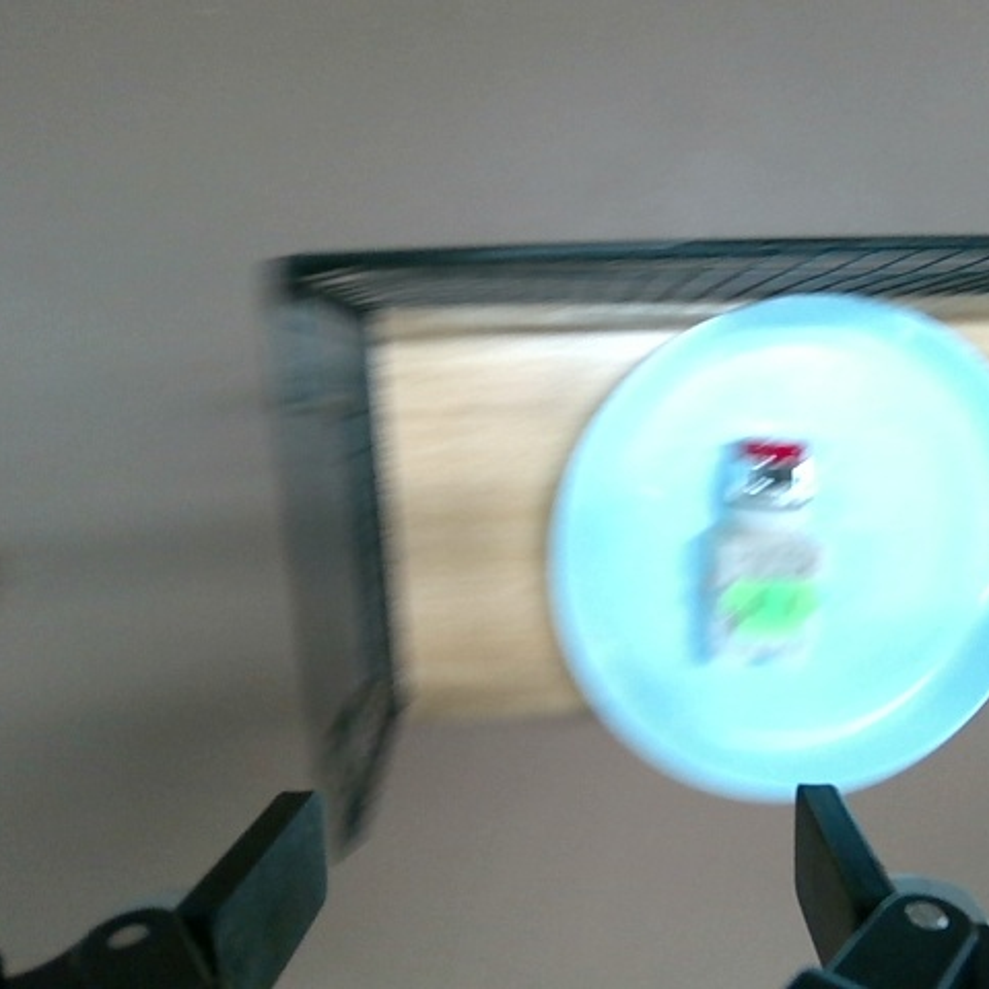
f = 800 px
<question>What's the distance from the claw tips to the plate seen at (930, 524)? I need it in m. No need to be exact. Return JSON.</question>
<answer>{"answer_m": 0.22}</answer>
